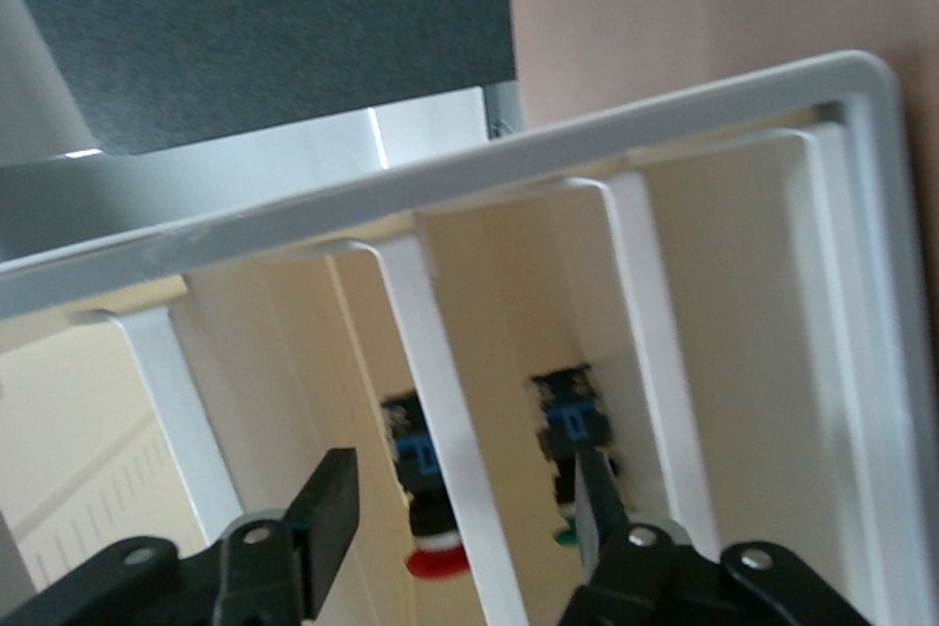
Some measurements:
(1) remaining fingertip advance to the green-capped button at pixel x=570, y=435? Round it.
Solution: approximately 4 in
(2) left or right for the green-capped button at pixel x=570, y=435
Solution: right
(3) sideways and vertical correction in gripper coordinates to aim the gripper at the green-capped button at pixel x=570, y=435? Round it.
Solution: 2 in right / 1 in down
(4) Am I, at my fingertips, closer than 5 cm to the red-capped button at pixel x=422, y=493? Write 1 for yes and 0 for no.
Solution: 0
